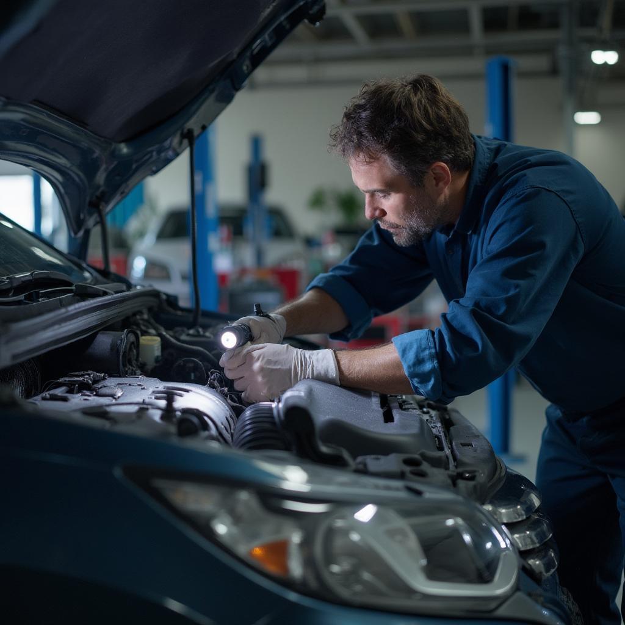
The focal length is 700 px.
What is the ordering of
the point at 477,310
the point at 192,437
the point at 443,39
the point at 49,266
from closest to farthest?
1. the point at 192,437
2. the point at 477,310
3. the point at 49,266
4. the point at 443,39

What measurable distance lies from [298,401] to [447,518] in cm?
37

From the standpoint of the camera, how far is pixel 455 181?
5.71 feet

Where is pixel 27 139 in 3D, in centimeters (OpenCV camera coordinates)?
(-73, -45, 179)

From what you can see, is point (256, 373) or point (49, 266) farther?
point (49, 266)

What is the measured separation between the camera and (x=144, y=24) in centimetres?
159

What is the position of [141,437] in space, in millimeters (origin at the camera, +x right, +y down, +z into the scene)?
(-236, 172, 959)

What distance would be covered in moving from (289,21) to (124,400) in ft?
4.12

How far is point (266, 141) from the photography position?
15.2 meters

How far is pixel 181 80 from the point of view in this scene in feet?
6.42

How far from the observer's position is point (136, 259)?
6.91m

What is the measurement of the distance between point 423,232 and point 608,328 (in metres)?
0.50

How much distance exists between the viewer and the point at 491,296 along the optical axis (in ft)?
4.77

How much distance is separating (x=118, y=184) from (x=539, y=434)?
3.40 m

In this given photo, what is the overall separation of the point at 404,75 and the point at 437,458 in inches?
41.0

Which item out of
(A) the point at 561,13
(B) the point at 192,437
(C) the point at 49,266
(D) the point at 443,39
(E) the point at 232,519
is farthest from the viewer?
(D) the point at 443,39

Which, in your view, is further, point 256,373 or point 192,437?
point 256,373

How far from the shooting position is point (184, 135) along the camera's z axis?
7.27 feet

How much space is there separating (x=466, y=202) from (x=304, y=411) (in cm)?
85

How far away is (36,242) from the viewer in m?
2.07

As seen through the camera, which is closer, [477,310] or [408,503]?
[408,503]

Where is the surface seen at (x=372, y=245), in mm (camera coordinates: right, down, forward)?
(184, -207, 2150)

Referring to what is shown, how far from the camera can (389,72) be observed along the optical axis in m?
13.8
